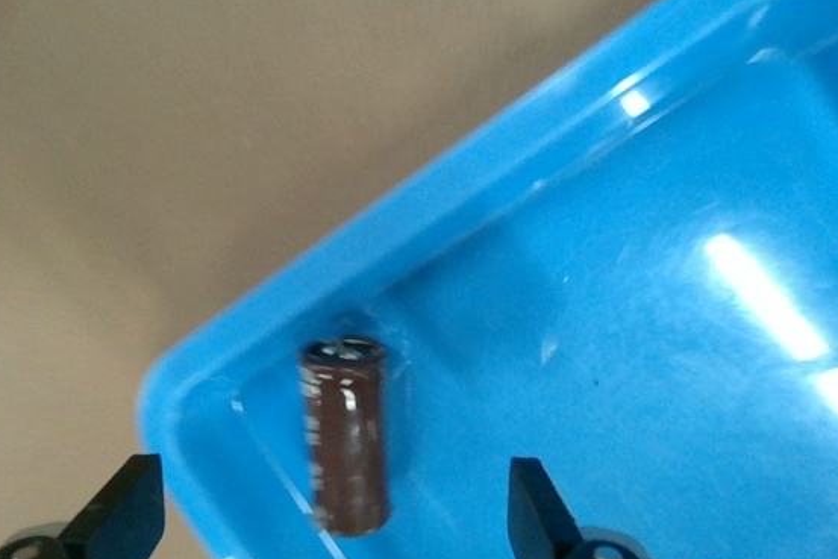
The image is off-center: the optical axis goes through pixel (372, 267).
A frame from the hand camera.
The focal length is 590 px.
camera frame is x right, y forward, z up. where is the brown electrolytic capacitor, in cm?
(-0.8, 18.4, -5.3)
